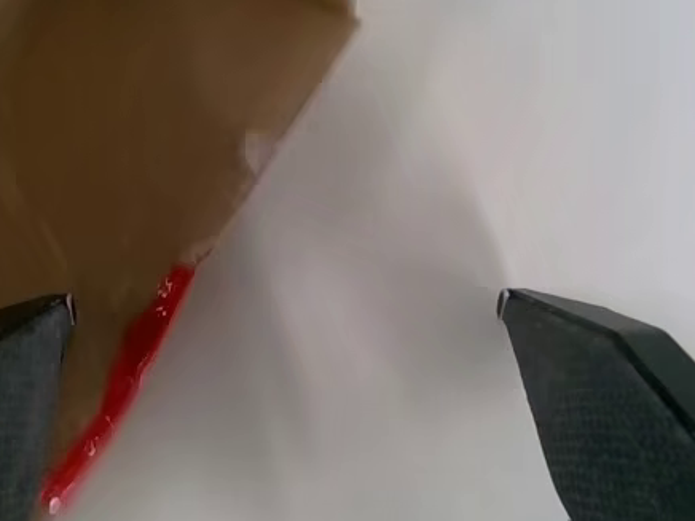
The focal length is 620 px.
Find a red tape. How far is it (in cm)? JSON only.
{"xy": [145, 333], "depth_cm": 9.9}
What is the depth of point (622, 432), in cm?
7.1
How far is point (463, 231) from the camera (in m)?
0.11
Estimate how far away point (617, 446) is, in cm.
7.1
